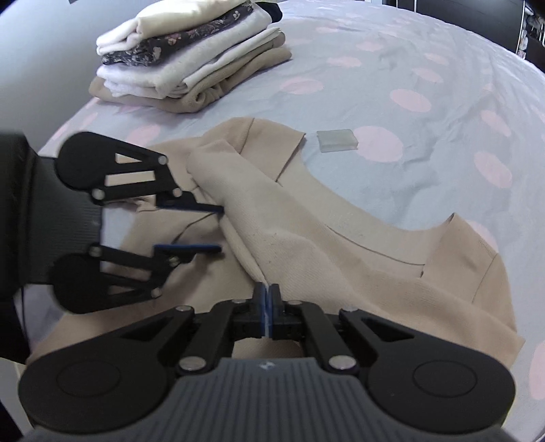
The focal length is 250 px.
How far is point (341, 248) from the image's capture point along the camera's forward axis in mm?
186

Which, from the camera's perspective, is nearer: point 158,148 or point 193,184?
point 193,184

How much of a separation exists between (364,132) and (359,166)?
0.065 meters

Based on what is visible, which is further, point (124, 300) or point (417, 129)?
point (417, 129)

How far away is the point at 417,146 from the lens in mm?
276

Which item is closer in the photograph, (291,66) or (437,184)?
(437,184)

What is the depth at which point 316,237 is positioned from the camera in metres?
0.188

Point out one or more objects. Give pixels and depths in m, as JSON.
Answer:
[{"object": "polka-dot bed", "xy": [426, 68], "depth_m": 0.392}, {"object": "beige sweater", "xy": [341, 245], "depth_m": 0.187}]

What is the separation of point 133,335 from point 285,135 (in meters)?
0.271

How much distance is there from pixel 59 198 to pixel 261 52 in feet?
1.507

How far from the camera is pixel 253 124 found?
0.296 meters

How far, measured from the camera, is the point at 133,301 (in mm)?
161

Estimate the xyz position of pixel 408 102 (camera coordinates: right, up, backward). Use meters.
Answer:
(0.223, 0.202, -0.327)

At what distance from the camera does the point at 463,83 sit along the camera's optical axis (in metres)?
0.355

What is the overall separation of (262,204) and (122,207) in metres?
0.215

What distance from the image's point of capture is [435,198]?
0.772 feet

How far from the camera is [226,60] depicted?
1.180 feet

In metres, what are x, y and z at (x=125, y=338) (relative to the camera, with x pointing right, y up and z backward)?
(-0.045, -0.035, -0.065)
